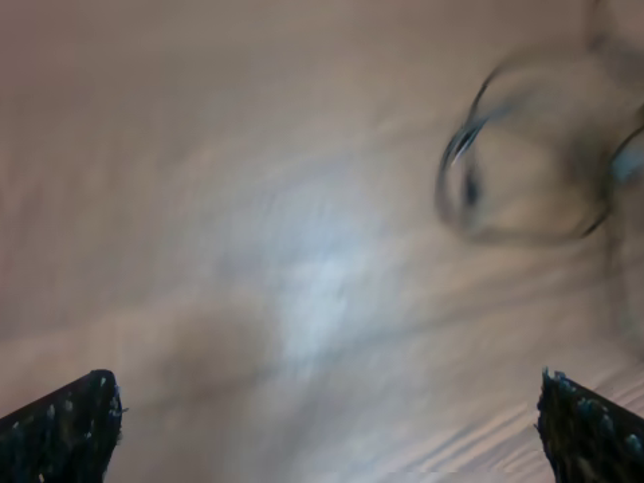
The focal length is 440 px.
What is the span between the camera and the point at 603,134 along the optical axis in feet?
1.372

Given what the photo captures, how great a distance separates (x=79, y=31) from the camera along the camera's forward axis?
376 millimetres

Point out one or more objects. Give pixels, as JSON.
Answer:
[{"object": "cables", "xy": [463, 140]}]

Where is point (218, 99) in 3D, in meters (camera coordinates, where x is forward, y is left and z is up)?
(0.378, 0.089, 0.122)

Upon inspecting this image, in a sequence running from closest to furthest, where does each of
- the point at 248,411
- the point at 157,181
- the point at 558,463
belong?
the point at 558,463
the point at 248,411
the point at 157,181

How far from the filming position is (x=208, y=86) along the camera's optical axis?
38.0cm

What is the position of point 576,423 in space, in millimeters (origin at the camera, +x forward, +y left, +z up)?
(80, -48, -34)

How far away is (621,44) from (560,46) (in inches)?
2.87

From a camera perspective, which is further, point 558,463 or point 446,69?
point 446,69

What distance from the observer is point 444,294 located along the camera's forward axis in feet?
1.209

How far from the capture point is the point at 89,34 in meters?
0.377

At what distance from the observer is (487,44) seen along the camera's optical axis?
422mm

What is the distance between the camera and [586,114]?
1.380ft

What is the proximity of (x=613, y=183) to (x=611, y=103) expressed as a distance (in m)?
0.084

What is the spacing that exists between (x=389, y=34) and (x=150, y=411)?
38.5 centimetres

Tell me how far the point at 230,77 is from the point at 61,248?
19.7cm

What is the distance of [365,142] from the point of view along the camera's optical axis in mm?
386

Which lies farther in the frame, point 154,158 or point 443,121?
point 443,121
